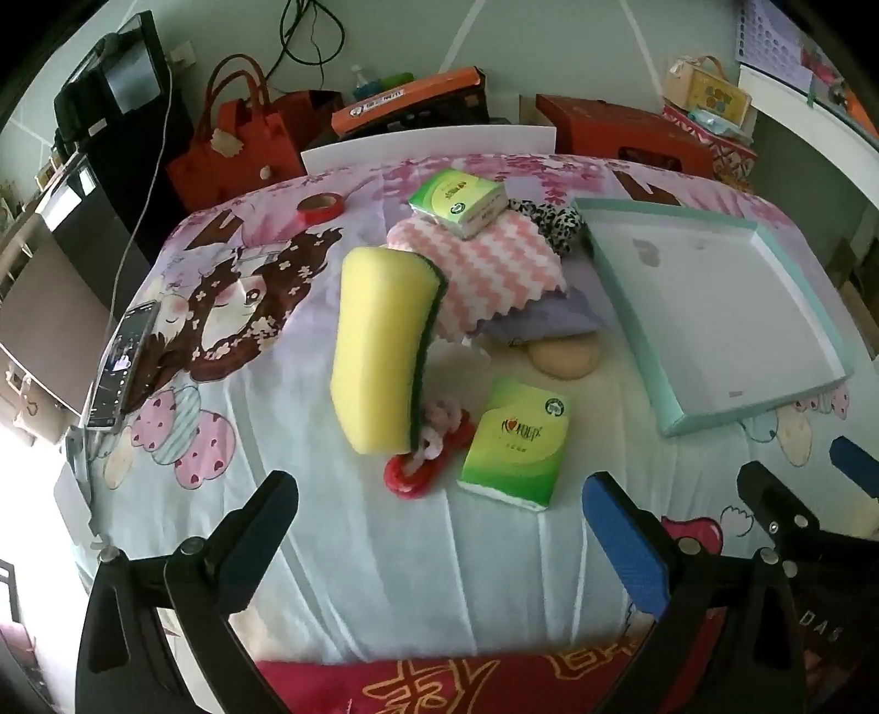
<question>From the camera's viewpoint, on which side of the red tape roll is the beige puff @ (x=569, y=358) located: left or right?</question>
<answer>right</answer>
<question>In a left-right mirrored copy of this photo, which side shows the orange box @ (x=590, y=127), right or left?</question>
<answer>left</answer>
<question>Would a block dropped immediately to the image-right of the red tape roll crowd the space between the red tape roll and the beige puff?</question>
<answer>yes</answer>
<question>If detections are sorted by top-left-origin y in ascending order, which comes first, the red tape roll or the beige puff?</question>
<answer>the red tape roll</answer>
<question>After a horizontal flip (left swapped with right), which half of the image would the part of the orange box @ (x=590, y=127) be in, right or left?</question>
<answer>left</answer>
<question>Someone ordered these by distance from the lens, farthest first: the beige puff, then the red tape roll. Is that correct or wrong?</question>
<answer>wrong</answer>
